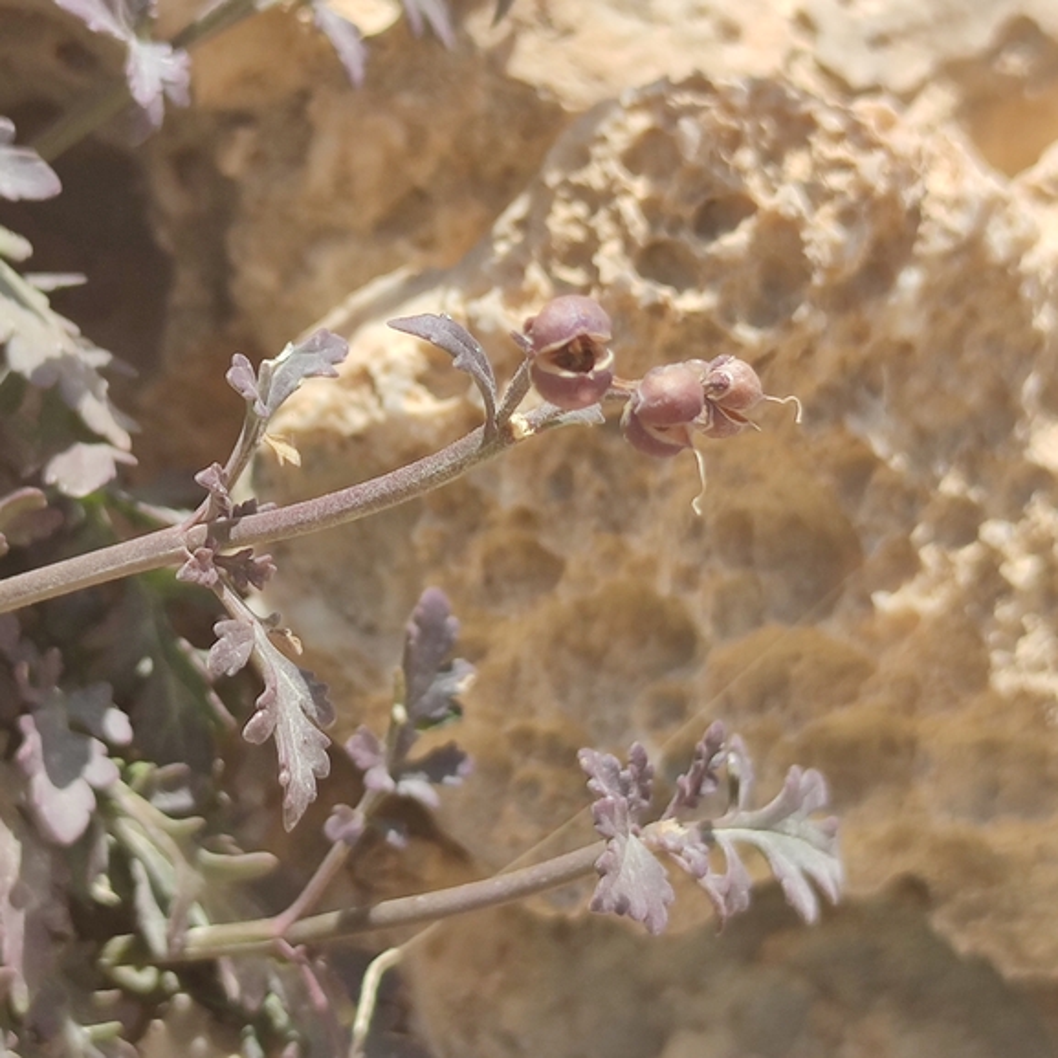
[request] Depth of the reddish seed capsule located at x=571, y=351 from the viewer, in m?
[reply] 0.077 m
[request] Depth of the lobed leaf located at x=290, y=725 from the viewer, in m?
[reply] 0.093 m
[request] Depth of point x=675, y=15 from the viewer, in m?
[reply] 0.131 m
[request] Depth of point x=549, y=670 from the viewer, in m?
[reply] 0.130 m
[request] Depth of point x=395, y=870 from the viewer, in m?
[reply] 0.136 m
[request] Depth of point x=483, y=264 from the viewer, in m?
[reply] 0.124 m
